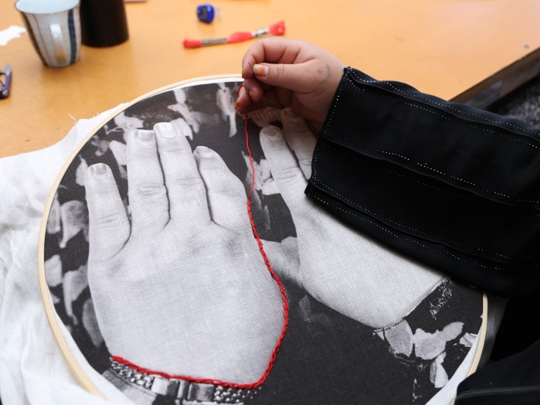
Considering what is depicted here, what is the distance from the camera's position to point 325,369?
1.69 ft

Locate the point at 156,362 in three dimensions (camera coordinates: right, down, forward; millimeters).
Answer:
(-114, 160, 497)

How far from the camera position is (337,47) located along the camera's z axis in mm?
1027

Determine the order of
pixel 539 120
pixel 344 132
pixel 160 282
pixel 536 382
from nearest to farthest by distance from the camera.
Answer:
pixel 536 382, pixel 160 282, pixel 344 132, pixel 539 120

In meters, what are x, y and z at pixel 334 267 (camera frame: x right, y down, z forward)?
(0.08, 0.08, 0.60)

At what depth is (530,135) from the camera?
615 millimetres

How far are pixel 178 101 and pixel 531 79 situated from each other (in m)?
1.22

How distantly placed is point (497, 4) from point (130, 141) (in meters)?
1.01

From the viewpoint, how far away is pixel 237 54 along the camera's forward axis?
1012 millimetres

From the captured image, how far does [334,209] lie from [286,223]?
2.7 inches

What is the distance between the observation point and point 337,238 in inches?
25.0

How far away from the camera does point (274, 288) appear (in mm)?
572

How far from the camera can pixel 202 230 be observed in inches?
23.9

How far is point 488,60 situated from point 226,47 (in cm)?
54

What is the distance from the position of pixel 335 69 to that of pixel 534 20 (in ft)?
2.33

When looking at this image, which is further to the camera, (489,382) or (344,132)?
(344,132)

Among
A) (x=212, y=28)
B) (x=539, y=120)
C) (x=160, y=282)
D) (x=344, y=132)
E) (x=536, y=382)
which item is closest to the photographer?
(x=536, y=382)

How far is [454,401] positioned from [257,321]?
0.22 meters

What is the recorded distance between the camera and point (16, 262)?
635 mm

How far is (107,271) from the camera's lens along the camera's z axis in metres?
0.55

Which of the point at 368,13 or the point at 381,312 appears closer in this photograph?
the point at 381,312

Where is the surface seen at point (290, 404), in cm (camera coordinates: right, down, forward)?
(2, 20, 49)

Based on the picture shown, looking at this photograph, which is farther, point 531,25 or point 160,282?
point 531,25
